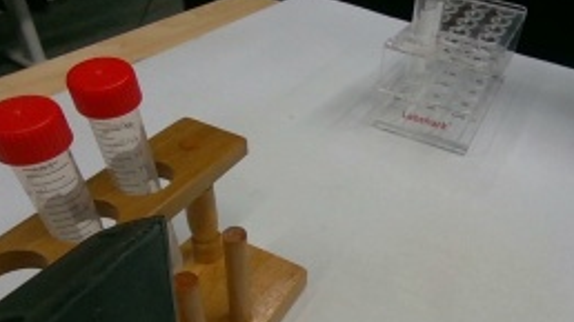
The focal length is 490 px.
Input: Ignoring the half of the frame that the red cap located at (99, 78) is in, which half remains to look at, right or left?
Output: right
Input: To slide the wooden tube rack located at (199, 149) away from the centre of the photo, which side of it should I push, right or left?
Output: right
